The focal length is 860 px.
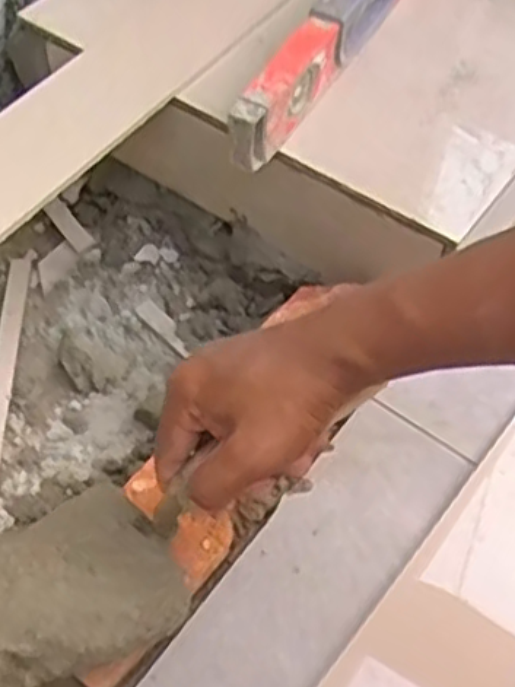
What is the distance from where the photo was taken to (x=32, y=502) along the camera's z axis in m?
0.628

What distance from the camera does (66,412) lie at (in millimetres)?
697

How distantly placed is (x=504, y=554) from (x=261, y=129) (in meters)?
0.411

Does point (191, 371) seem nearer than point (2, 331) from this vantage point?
Yes

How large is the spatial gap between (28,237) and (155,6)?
0.781 feet

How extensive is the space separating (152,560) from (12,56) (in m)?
0.520

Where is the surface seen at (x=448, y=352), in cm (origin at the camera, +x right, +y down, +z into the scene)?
(8.3, 0.4, 38.3)

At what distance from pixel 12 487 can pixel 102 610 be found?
0.235 m

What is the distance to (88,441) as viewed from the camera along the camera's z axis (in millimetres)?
671

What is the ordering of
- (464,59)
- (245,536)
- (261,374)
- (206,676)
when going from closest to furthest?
(261,374) → (206,676) → (245,536) → (464,59)

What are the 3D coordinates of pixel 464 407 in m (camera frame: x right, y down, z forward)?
(0.148, 0.046, 0.628)

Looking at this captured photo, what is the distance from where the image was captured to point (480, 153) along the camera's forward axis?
0.633 m

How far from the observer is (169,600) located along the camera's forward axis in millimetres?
460

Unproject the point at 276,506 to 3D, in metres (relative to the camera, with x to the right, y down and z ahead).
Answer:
(0.012, 0.110, 0.584)

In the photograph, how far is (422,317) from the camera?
1.235 feet

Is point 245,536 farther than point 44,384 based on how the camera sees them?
No

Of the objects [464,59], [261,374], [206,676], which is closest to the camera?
[261,374]

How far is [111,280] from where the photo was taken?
75.5 cm

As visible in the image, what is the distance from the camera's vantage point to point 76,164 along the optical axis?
62.6cm

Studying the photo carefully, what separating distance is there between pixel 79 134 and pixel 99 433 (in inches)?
9.37

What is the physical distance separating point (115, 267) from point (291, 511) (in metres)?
0.304

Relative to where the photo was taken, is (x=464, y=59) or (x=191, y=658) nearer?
(x=191, y=658)

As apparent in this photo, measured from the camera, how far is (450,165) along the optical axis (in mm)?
624
